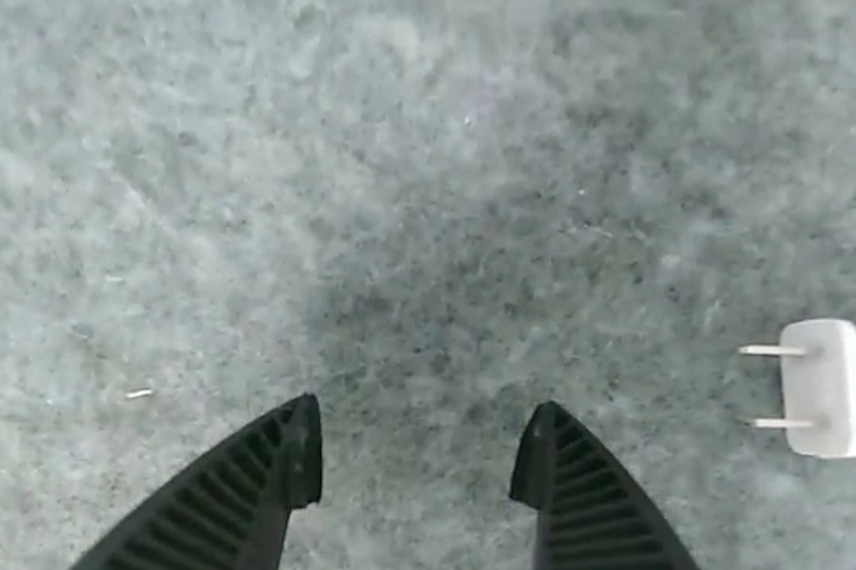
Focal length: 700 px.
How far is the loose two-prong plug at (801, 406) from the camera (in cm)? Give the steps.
Actual size: about 2.5 cm
Edge pixels: (801, 322), (801, 454)
Size in pixels = 454 - 322 = 132 px
Distance from the camera = focal length * actual size / size in pixels = 700 * 2.5 / 132 = 13.3 cm
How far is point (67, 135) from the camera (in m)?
0.13
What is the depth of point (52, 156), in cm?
13.3
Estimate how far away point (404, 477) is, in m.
0.14
